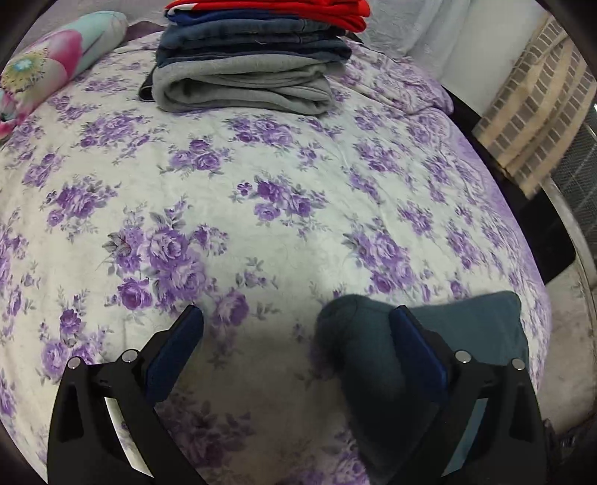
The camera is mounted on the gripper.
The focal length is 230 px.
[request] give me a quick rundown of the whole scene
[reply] A gripper is over a bed or similar padded surface with a printed cover, with a dark teal cloth by its right finger. A stack of folded clothes sits at the far side, with a colorful pillow-like item at the top left. A checked cloth hangs off to the right.
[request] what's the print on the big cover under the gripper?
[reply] It has clusters of purple roses with leaves on a whitish background.
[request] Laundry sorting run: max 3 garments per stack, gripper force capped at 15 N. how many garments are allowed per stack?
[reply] 3 garments
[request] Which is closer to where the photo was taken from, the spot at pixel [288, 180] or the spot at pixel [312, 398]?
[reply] The spot at pixel [312, 398].
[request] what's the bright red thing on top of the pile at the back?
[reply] a folded red garment or cloth
